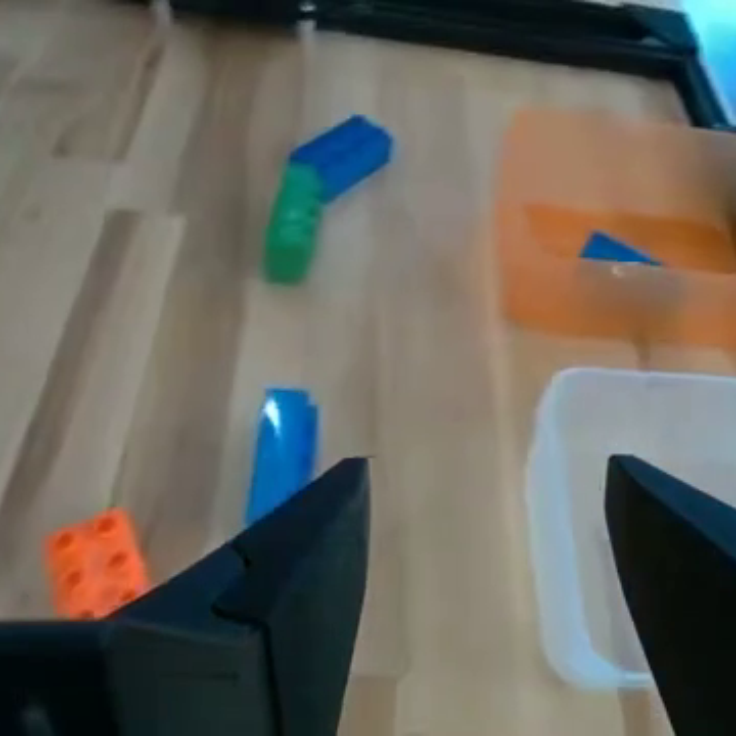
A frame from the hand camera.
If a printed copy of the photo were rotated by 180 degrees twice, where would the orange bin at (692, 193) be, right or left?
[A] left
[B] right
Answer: B
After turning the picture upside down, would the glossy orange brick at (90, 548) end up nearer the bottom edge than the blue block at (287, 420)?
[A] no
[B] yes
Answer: A
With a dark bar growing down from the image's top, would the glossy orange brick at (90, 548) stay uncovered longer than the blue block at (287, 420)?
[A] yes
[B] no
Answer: A
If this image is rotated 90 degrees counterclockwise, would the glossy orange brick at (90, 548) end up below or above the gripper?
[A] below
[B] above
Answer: A
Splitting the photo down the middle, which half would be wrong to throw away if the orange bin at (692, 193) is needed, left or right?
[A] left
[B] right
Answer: B
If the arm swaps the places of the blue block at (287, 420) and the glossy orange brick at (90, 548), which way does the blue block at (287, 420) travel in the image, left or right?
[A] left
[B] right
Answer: A
